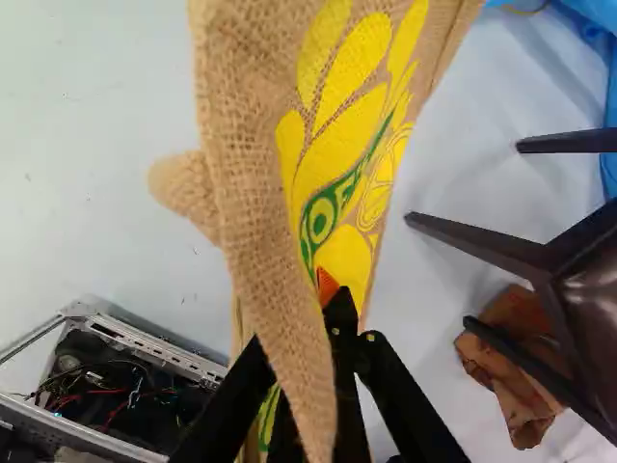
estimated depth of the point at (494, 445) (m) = 0.952
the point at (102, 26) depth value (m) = 0.471
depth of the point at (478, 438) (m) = 0.929
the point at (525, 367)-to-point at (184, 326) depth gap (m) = 0.120
